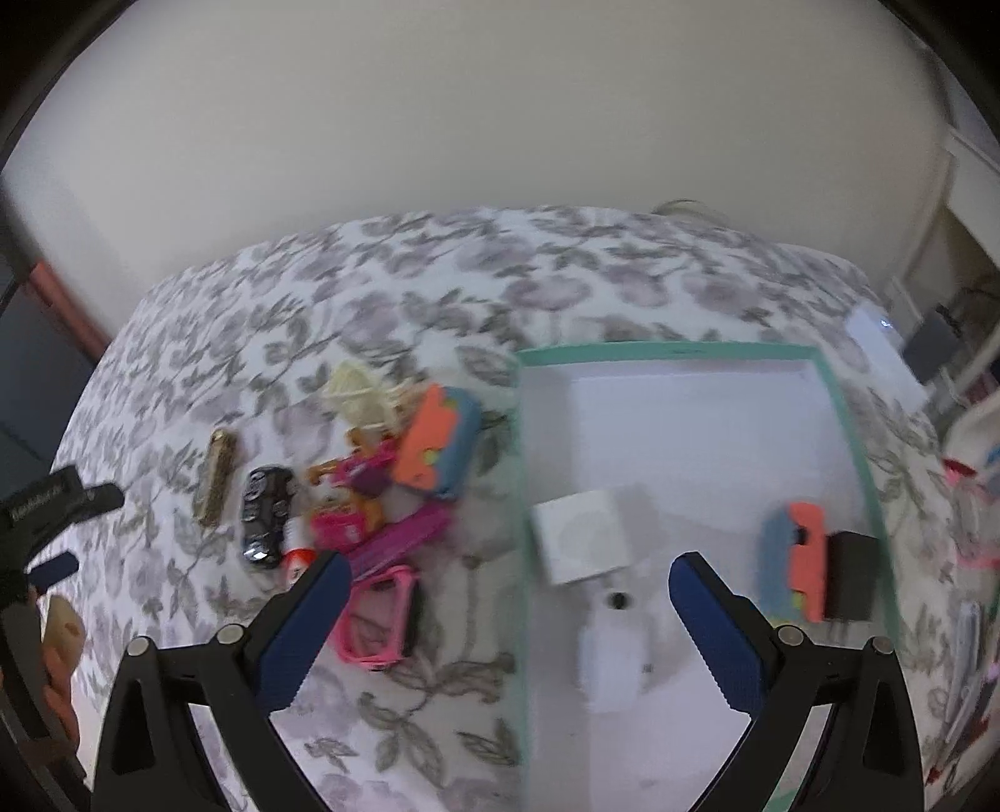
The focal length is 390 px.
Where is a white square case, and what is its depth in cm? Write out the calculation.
Position in the image: (584, 534)
Opposite edges: (539, 547), (623, 525)
Apparent span = sqrt((623 - 539)^2 + (547 - 525)^2) = 87 px
Physical span: about 4.3 cm
Distance from the camera = focal length * physical span / apparent span = 390 * 4.3 / 87 = 19.3 cm
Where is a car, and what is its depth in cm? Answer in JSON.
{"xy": [265, 515], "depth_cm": 21.4}
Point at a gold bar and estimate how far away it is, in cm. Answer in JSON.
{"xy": [216, 474], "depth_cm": 24.4}
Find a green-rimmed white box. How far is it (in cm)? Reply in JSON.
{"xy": [675, 354], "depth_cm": 23.5}
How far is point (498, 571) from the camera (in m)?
0.206
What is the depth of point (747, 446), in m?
0.217
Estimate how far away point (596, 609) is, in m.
0.176
